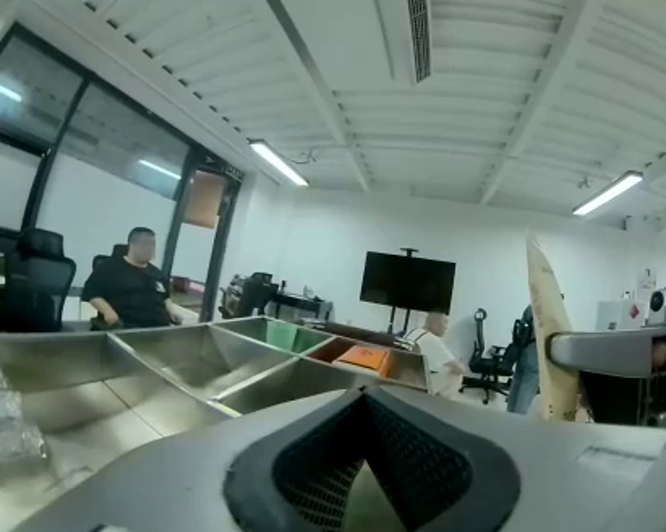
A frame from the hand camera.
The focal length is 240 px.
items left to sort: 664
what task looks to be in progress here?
Probably sorting items into compartments

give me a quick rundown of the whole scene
It's a wide-angle view of a white-walled office or lab, with a divided bin of metal-looking compartments in front of the camera. A person in black sits on the left near glass panels, and more people are towards the right. There's a dark screen on a stand at the back and strip lights on the ceiling.

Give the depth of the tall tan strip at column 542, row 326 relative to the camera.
15 cm

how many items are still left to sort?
There are 664 items left to sort.

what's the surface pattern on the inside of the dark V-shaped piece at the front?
It has a mesh-like grid pattern of small holes or bumps.

